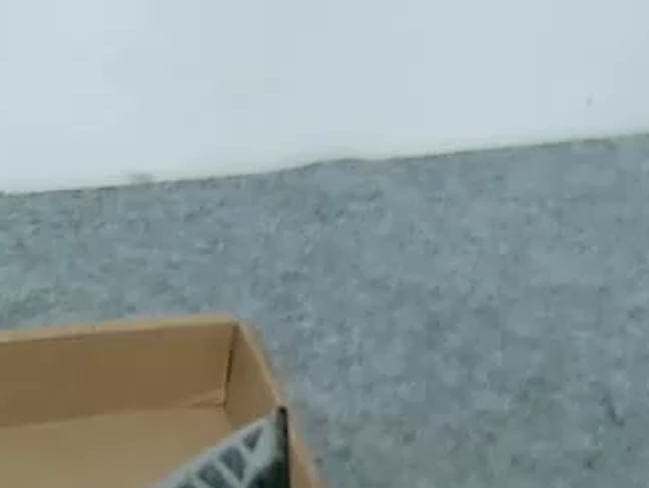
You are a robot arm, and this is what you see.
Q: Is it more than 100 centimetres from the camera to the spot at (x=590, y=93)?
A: No.
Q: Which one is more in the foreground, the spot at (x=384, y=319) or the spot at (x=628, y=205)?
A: spot at (x=384, y=319)
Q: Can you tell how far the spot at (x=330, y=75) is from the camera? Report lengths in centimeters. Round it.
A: 45
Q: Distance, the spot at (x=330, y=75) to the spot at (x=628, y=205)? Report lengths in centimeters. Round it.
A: 16
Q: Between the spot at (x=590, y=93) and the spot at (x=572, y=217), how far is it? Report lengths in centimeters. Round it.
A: 13
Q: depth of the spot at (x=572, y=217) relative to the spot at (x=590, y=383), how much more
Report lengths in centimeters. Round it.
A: 9
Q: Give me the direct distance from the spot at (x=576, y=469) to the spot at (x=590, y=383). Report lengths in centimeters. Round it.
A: 5
